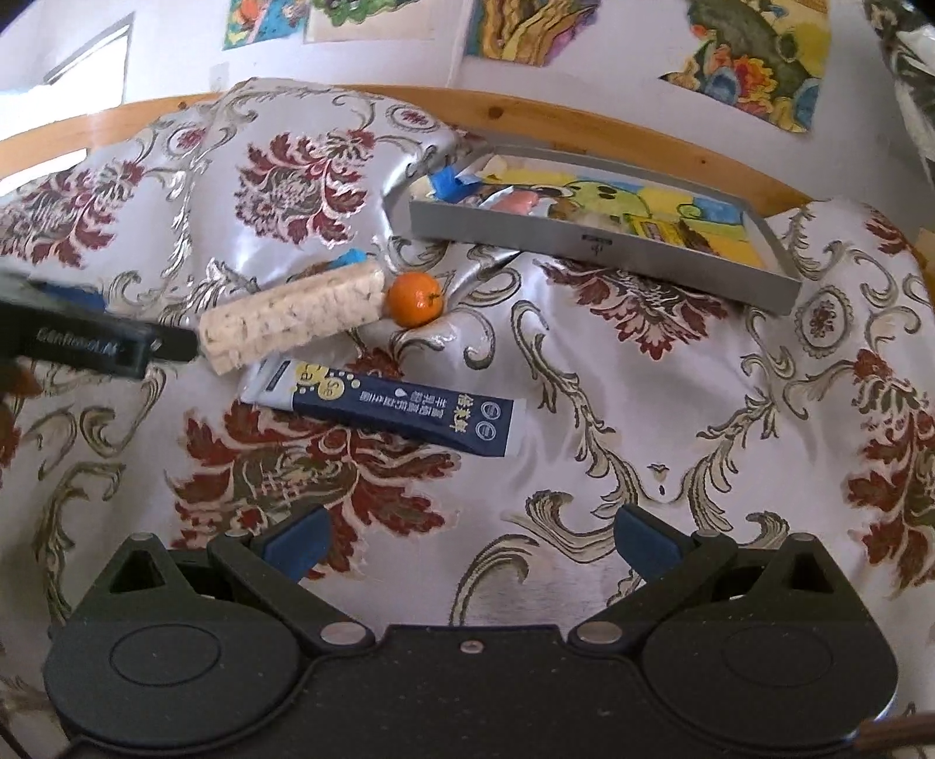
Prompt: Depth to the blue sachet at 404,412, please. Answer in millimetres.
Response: 251 millimetres

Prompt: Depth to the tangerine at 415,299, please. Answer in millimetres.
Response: 270 millimetres

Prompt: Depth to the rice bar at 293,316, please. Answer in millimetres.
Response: 255 millimetres

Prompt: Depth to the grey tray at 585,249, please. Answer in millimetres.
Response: 332 millimetres

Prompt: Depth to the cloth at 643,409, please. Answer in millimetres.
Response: 263 millimetres

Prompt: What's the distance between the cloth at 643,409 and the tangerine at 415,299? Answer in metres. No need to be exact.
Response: 0.16 metres

